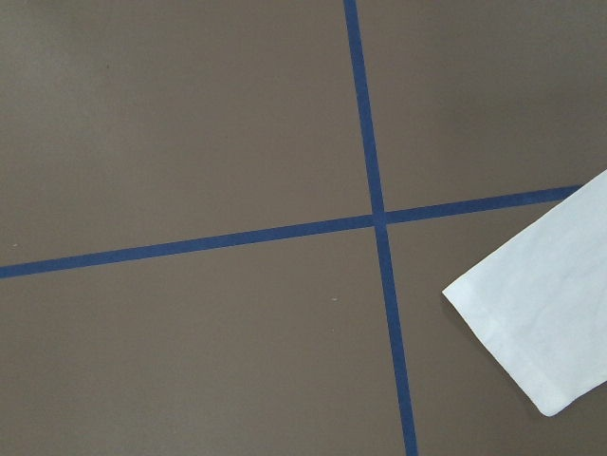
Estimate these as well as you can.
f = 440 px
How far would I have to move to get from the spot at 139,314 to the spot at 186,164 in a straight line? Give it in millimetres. 133 mm
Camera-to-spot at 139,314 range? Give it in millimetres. 374 mm
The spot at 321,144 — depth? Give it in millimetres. 365 mm
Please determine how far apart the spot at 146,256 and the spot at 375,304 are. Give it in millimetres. 196 mm
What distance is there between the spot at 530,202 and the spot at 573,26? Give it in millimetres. 147 mm
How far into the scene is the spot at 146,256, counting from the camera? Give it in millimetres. 374 mm
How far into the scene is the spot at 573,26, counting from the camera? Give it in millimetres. 354 mm
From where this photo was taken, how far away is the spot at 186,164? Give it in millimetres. 372 mm
